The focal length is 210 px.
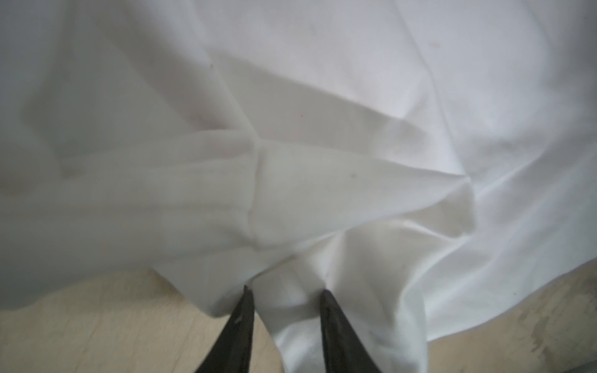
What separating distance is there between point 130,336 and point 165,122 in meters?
0.10

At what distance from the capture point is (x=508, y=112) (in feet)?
0.41

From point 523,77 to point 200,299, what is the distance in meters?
0.21

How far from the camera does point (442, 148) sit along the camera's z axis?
0.360ft

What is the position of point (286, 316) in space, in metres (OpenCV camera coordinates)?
(-0.001, 0.055, 0.090)

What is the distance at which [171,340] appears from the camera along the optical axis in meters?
0.11

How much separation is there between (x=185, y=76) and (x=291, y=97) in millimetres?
41

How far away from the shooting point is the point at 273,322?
90 millimetres

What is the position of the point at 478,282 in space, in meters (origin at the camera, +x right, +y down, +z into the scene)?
(0.140, 0.070, 0.152)

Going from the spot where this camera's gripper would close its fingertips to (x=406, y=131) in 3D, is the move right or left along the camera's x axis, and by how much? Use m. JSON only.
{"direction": "right", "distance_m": 0.058}

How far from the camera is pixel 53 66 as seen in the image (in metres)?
0.07

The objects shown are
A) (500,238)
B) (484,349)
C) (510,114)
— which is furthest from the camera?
(484,349)

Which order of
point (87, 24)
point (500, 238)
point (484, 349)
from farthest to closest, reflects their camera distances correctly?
1. point (484, 349)
2. point (500, 238)
3. point (87, 24)

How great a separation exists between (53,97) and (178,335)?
110mm

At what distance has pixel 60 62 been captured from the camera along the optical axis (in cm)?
7.2

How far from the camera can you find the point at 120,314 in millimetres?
96

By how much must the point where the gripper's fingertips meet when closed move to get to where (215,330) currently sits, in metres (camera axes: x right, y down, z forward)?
(-0.038, 0.024, 0.018)

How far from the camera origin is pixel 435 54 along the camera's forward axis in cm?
10.1

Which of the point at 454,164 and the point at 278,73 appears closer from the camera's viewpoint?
the point at 278,73

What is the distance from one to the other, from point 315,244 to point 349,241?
16 mm

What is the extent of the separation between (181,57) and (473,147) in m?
0.16

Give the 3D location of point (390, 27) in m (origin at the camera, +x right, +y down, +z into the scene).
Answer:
(0.044, -0.061, 0.089)

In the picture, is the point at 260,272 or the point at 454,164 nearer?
the point at 260,272

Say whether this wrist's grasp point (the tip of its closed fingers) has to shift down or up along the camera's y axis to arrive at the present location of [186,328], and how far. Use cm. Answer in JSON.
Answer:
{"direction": "down", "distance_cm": 2.0}

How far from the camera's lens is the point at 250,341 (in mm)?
82

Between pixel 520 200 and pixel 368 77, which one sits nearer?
pixel 368 77

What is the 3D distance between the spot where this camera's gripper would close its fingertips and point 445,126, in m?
0.12
